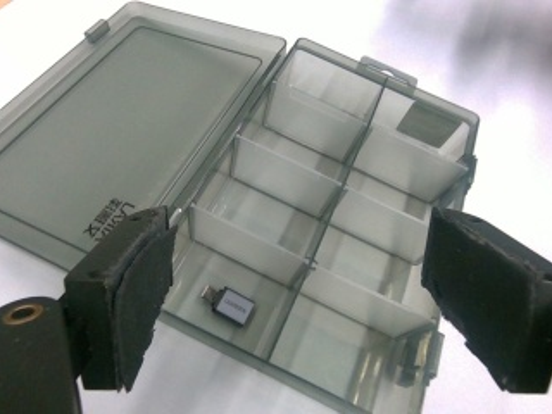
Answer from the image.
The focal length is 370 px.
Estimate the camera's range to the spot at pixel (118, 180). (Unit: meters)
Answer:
0.218 meters.
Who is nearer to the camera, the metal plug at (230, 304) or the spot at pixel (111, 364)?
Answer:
The spot at pixel (111, 364).
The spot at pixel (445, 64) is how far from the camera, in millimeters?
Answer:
328 millimeters.
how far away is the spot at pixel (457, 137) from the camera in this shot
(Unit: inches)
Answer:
9.8 inches.
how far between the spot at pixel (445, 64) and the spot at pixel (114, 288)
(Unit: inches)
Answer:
13.6 inches.
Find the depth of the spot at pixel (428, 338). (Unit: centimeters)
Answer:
17.3 centimeters.
